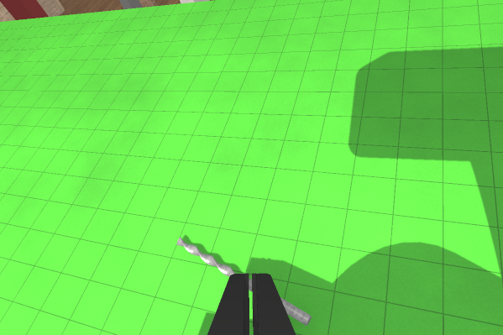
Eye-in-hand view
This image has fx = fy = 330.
Query: Would moving the gripper 0.18 meters in its pointing direction leave it still before the point at (248, 44)? Return a boolean.
Result: false
Query: how far is the drill bit at (228, 270) in front of gripper along the direction its pointing
Report lengths in m. Leave out the unit.
Result: 0.010
Query: Compute the lateral displacement of the drill bit at (228, 270) from the center of the fingertips. Report lengths in m.
Result: left: 0.009
Query: How far must the end effector travel sideways and vertically to aim directly at the point at (13, 49)? Report lengths in m.
Result: left: 0.214, up: 0.083
Query: Fingertips: closer than 0.6 meters to the point at (86, 51)? Return a boolean.
Result: true
Query: how far do I still have to push forward to be even with the point at (13, 49)
Report lengths in m. Leave out the unit.
Result: 0.229
Query: wrist camera: gripper needs up or down to point at the point at (248, 44)?
Result: up
